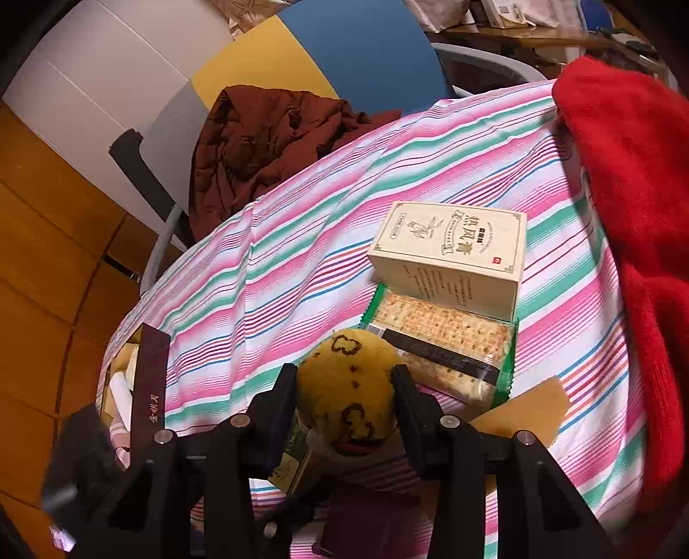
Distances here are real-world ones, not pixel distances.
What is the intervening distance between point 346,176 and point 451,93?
72.4 cm

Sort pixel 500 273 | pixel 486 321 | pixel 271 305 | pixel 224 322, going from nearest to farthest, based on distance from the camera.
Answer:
pixel 500 273 → pixel 486 321 → pixel 271 305 → pixel 224 322

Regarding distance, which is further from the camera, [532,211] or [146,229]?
[146,229]

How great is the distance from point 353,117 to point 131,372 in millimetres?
753

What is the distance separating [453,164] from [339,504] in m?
0.308

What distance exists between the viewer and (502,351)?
128 mm

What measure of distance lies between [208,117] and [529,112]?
85.6 cm

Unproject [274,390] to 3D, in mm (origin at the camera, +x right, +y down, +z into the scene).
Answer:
(-27, 35, 97)

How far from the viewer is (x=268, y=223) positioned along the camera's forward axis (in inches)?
13.27

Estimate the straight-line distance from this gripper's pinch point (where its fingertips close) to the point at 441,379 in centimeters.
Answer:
5.6

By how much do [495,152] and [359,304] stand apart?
0.726 ft

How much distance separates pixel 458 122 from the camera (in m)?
0.259

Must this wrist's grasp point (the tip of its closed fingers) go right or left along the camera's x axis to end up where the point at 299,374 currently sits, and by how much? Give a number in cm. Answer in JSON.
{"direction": "left", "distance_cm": 2.0}

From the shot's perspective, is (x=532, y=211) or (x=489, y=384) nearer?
(x=489, y=384)

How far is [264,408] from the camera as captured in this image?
0.085 meters

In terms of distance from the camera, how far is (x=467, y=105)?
27.0 centimetres

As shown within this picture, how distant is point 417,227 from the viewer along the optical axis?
158 millimetres

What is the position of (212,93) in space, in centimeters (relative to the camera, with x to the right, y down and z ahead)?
(-43.4, -68.9, 59.4)

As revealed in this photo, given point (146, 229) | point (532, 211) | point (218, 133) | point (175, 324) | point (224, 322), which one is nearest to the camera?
point (532, 211)

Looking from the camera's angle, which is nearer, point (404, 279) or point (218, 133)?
point (404, 279)

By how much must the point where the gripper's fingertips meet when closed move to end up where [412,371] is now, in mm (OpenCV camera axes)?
(40, 6, 21)

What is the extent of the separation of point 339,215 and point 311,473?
23.3 centimetres

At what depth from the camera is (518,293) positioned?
0.394 feet

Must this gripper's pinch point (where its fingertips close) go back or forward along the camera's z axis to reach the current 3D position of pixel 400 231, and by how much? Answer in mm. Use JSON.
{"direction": "forward", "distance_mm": 33}

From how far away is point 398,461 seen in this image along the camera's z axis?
5.24 inches

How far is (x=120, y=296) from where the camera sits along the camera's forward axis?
3.075ft

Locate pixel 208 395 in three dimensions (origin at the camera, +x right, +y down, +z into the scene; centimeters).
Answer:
(-14.7, 10.3, 25.1)
